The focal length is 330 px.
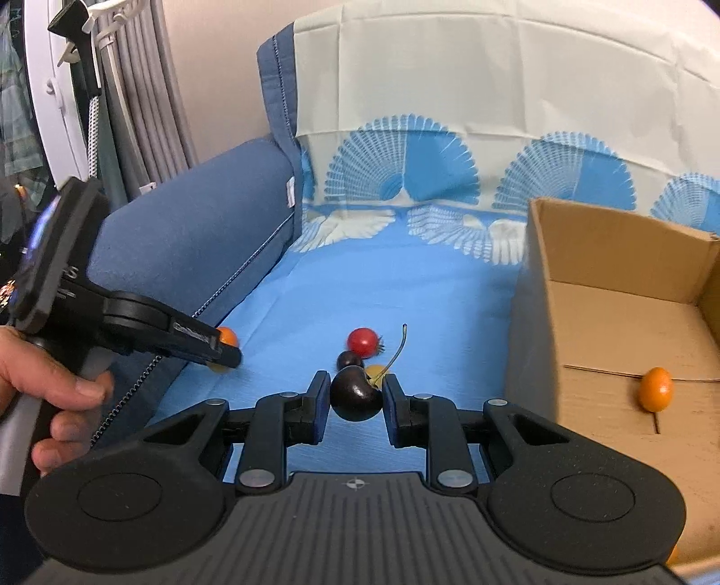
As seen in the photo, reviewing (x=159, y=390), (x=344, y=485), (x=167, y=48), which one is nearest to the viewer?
(x=344, y=485)

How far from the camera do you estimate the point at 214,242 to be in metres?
0.41

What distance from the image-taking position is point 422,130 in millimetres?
501

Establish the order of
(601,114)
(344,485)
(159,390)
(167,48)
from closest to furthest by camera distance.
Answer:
(344,485) → (159,390) → (601,114) → (167,48)

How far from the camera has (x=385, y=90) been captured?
48.4cm

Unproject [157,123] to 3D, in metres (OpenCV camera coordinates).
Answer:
(-0.559, -0.503, 0.722)

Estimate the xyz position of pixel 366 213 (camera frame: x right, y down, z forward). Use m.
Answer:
(0.017, -0.163, 0.602)

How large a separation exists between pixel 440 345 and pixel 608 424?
0.633 ft

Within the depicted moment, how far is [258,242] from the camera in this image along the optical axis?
1.633ft

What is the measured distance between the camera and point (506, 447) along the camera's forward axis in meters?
0.07

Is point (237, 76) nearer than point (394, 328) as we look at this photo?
No

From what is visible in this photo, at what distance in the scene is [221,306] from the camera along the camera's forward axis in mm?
430

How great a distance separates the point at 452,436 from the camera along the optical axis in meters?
0.07

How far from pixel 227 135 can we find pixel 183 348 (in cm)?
84.8

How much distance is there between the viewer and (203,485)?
5.2 cm

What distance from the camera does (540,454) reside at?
6.0 centimetres

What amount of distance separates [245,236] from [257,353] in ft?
0.61

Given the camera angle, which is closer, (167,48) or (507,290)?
(507,290)

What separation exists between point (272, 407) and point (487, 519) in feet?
0.21

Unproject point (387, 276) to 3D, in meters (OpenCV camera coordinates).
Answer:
(0.041, -0.035, 0.451)

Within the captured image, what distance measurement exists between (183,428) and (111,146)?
33.84 inches

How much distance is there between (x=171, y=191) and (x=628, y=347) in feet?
1.95

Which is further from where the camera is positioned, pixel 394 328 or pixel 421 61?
pixel 421 61
